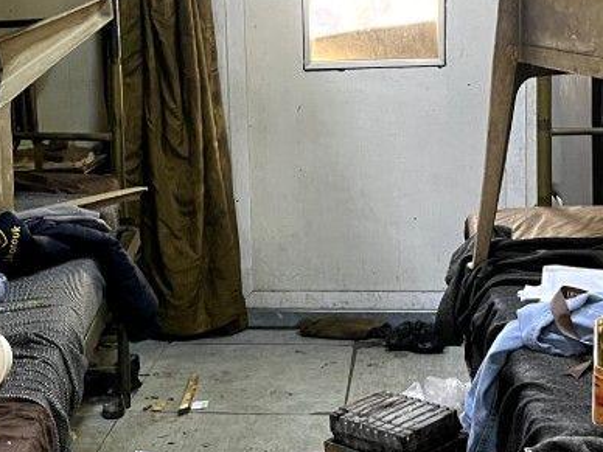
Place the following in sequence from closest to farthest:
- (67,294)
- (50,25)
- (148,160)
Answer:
1. (67,294)
2. (50,25)
3. (148,160)

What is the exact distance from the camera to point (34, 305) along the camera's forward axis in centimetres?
287

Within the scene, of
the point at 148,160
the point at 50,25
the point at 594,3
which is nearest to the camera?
the point at 594,3

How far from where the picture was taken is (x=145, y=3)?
458cm

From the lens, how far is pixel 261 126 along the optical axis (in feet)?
16.0

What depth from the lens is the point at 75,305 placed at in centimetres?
295

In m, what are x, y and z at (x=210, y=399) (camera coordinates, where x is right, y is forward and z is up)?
(-0.33, 4.05, -0.62)

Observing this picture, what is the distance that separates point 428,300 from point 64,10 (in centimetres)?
200

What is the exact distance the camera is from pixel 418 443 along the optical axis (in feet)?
10.1

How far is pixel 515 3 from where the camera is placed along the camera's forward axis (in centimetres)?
279

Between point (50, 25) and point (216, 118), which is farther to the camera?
point (216, 118)

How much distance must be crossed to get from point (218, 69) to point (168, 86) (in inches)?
9.9

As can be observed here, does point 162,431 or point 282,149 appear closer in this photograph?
point 162,431

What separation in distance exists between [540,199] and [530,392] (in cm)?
166

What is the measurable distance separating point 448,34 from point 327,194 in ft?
2.76

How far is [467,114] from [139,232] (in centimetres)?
145

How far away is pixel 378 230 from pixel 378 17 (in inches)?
35.6

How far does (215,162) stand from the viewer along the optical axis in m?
4.69

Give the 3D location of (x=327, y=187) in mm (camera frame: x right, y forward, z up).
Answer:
(107, 4878, 168)

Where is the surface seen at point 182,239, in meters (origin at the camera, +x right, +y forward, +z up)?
(-0.50, 4.73, -0.06)

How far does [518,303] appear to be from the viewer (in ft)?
8.56

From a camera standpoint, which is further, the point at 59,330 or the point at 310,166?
the point at 310,166

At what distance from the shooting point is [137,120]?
15.3ft
